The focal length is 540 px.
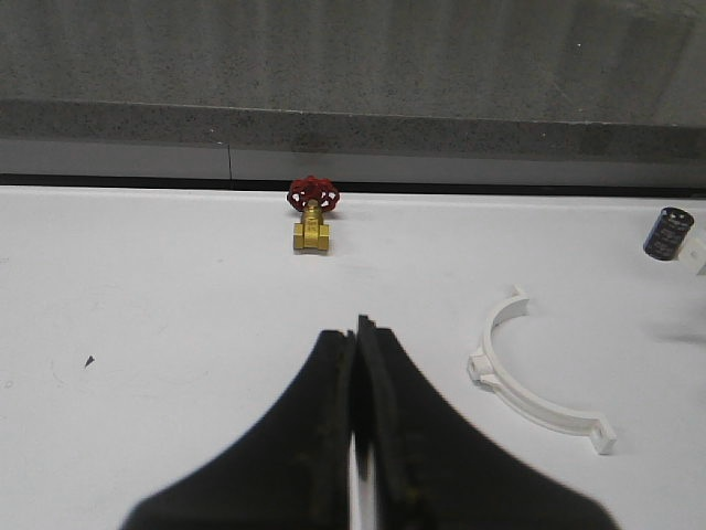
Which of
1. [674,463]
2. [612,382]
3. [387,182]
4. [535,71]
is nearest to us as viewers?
[674,463]

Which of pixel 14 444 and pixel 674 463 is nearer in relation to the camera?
pixel 14 444

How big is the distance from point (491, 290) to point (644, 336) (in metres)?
0.13

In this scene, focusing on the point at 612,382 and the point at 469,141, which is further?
the point at 469,141

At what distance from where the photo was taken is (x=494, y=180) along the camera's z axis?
0.61m

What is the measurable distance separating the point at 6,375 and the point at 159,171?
0.26 m

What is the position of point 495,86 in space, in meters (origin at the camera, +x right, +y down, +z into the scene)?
(0.160, -0.173, 0.611)

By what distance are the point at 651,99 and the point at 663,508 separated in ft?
1.47

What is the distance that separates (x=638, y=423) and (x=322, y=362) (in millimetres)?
372

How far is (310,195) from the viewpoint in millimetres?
538

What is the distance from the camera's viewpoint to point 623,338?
456 mm

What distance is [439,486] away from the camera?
0.06m

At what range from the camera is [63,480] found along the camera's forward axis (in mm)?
329

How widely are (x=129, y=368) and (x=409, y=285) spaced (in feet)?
0.79

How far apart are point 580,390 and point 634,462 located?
0.198 ft

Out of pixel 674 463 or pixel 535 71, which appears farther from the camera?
pixel 535 71

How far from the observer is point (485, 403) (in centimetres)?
39.9

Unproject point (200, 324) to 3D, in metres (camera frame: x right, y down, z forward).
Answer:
(-0.123, 0.067, 0.435)

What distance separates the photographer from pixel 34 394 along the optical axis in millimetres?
373

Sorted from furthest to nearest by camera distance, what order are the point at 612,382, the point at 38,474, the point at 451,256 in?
the point at 451,256
the point at 612,382
the point at 38,474

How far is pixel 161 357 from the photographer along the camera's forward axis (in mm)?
407

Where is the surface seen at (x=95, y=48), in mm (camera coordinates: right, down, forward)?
(-288, -214, 609)

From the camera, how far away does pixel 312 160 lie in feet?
1.91
